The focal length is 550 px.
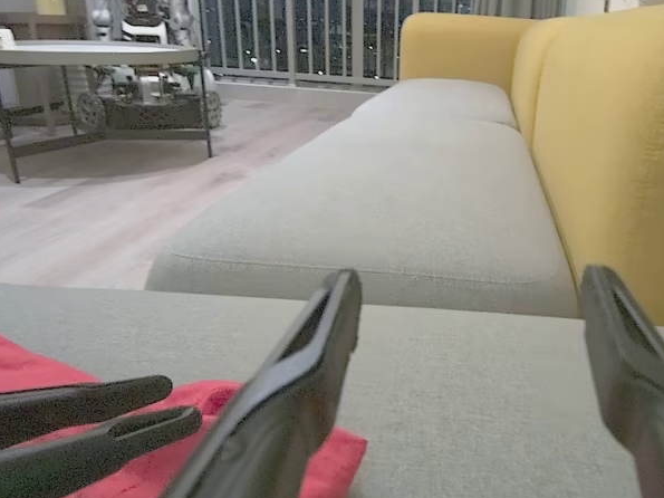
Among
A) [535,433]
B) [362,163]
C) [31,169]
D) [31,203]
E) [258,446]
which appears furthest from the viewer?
[31,169]

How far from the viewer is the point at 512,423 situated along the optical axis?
35.2 cm

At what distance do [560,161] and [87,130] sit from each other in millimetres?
2408

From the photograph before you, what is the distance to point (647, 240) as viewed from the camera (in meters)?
0.542

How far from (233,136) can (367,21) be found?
132.6 cm

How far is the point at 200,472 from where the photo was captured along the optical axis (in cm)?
7.6

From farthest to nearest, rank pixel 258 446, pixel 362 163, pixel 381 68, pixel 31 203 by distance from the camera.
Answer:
pixel 381 68 > pixel 31 203 > pixel 362 163 > pixel 258 446

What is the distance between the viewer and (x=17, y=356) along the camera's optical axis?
413mm

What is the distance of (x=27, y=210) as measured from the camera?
75.02 inches

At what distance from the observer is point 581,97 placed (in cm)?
80.6

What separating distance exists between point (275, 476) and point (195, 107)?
9.714 feet

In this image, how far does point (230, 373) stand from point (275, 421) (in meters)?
0.352

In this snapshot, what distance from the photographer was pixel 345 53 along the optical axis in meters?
3.613

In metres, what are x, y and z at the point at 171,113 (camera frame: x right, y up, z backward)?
(-0.753, 0.653, -2.836)

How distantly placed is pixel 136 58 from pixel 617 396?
2.209 metres

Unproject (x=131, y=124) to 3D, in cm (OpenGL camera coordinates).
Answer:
(-91.4, 58.4, -279.5)

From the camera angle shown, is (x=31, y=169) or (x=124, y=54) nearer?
(x=124, y=54)

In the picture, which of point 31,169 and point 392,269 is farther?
point 31,169

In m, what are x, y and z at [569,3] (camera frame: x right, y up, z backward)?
(1.257, 1.316, -2.696)

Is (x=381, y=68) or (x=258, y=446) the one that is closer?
(x=258, y=446)

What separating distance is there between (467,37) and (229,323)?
7.578 feet

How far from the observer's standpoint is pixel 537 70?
4.949 feet

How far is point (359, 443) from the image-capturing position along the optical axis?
1.047 feet
